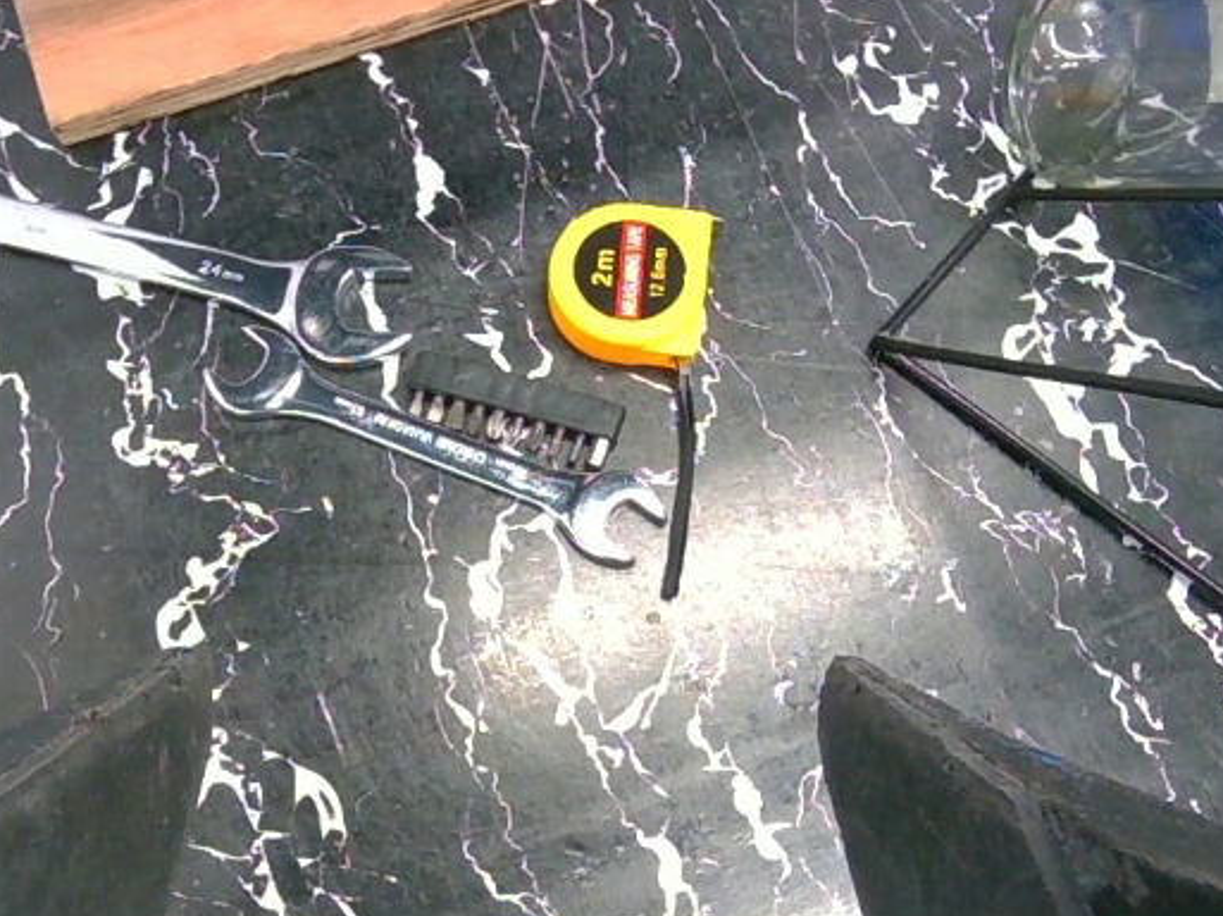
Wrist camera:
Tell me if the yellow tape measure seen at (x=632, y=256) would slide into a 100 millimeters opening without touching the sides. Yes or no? Yes.
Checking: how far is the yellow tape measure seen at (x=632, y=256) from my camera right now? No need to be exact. Approximately 37 centimeters.
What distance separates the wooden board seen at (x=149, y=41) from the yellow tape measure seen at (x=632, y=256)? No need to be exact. Approximately 21 centimeters.
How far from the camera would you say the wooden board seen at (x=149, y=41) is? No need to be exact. Approximately 40 centimeters.
